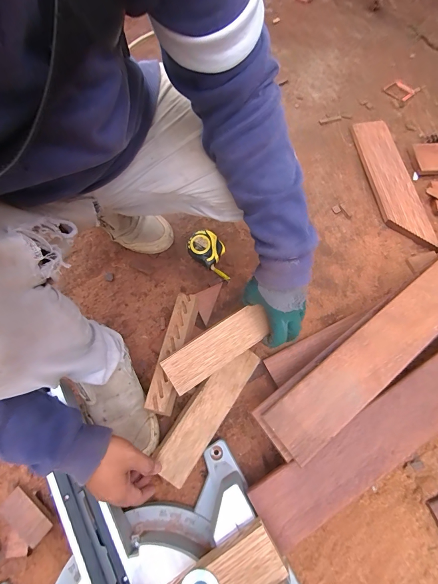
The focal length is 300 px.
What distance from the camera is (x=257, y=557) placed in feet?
1.243

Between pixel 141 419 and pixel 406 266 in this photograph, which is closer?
pixel 141 419

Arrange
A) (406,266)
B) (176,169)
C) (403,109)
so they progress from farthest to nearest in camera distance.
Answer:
(403,109) > (406,266) > (176,169)

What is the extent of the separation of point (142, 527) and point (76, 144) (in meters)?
0.529

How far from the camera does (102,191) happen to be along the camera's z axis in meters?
0.425

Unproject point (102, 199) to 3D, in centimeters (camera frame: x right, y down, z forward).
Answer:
(-17.4, -13.8, 44.4)

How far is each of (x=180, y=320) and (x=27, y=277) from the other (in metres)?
0.323

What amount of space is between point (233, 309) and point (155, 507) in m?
0.370

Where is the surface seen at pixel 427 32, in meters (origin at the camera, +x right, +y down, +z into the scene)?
(0.661, -0.827, 0.940)

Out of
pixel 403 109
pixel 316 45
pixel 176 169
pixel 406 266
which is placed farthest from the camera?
pixel 316 45

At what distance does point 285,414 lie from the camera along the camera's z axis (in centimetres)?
44.8

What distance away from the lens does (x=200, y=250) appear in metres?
0.638

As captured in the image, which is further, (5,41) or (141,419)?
(141,419)

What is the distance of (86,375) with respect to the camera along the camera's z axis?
43.5 cm

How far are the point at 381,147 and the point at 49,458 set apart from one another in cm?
92.6

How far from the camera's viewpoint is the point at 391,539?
0.460 meters

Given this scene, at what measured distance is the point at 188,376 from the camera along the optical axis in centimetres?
46.2

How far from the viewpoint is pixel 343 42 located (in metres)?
0.953

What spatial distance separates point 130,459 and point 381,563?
41.7 cm

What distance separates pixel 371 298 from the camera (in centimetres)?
63.1

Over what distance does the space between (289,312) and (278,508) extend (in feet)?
0.934

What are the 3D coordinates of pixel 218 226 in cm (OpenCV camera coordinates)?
(-0.1, -15.7, 70.6)

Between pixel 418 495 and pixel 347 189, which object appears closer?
pixel 418 495
